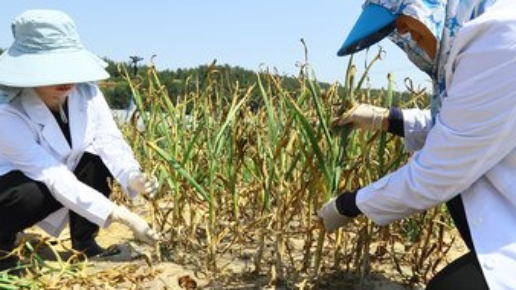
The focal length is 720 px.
What's the camera depth reading for the blue visor cap (m)? Digits only. -> 1.50
depth check: the white bucket hat vs the white glove @ (365, 118), which is farther -> white bucket hat
